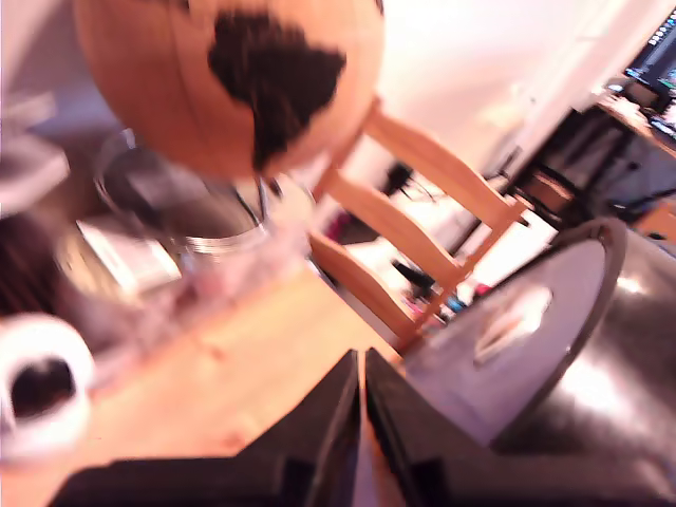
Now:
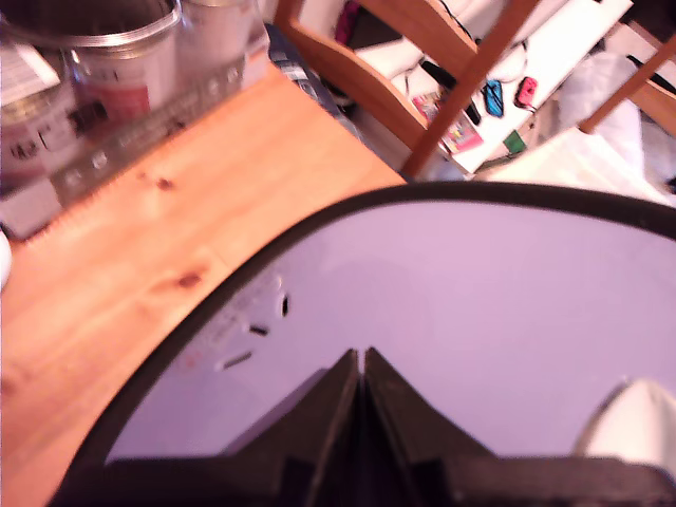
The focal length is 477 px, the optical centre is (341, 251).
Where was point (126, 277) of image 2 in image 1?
[179, 436]
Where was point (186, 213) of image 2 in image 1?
[232, 381]
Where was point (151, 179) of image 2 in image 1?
[207, 349]
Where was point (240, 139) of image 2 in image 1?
[277, 320]
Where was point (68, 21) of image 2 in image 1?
[185, 227]
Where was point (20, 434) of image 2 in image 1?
out of view
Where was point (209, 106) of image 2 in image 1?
[256, 291]
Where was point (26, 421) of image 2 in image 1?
out of view
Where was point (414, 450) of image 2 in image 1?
on the gripper
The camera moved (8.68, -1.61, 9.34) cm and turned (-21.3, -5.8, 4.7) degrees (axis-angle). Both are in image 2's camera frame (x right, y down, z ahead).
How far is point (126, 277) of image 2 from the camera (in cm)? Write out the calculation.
Same point in image 1: (179, 436)
Lens distortion: small
With the camera's turn undone = (179, 436) rotated by (21.3, 5.8, -4.7) degrees = (248, 257)
Parallax in x = 248 - 126 = 122 px
Pixels from centre = 248 - 341 = -93 px
Depth = (focal length * move right - pixels from centre * move ahead) / parallax = (477 * 8.68 - (-93) * 9.34) / 122 = (4140.36 - (-868.62)) / 122 = 5008.98 / 122 = 41.1 cm
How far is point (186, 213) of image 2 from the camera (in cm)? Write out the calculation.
Same point in image 1: (232, 381)
Lens distortion: small
With the camera's turn undone = (232, 381) rotated by (21.3, 5.8, -4.7) degrees = (288, 206)
Parallax in x = 288 - 186 = 102 px
Pixels from centre = 288 - 341 = -53 px
Depth = (focal length * move right - pixels from centre * move ahead) / parallax = (477 * 8.68 - (-53) * 9.34) / 102 = (4140.36 - (-495.02)) / 102 = 4635.38 / 102 = 45.4 cm
